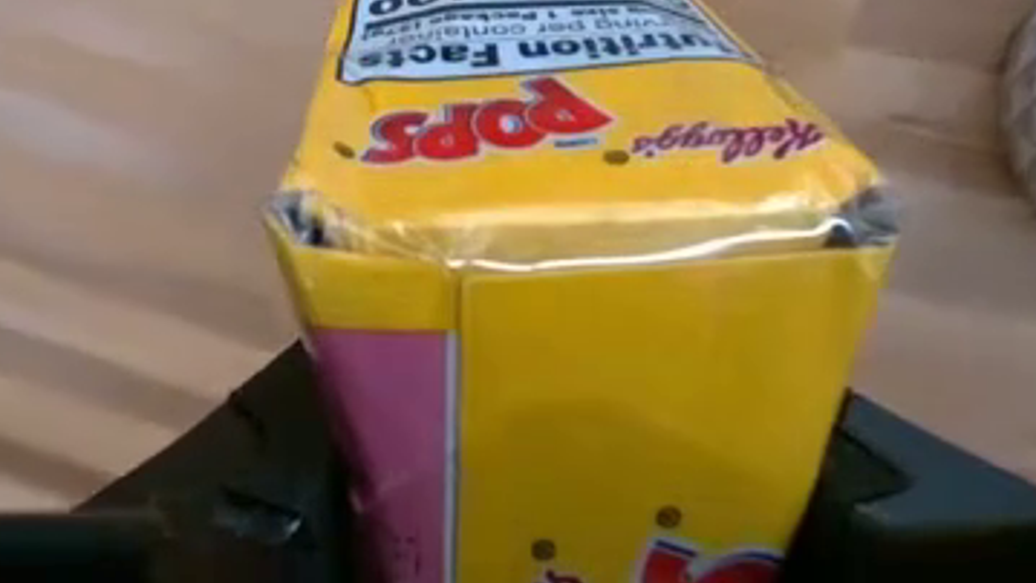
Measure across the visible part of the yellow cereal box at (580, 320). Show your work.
Actual size ≈ 3.8 cm
Edges: (272, 220), (837, 404)
Size in the image = √((837 − 272)² + (404 − 220)²) = 594 px
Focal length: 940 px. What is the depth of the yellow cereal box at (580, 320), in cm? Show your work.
Distance from the camera = focal length × actual size ÷ size in the image = 940 × 3.8 ÷ 594 = 6.0 cm
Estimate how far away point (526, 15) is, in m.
0.087
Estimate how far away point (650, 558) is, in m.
0.066
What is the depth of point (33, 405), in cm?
22.1
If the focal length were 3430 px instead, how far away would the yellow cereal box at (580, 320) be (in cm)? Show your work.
Distance from the camera = focal length × actual size ÷ size in the image = 3430 × 3.8 ÷ 594 = 21.9 cm
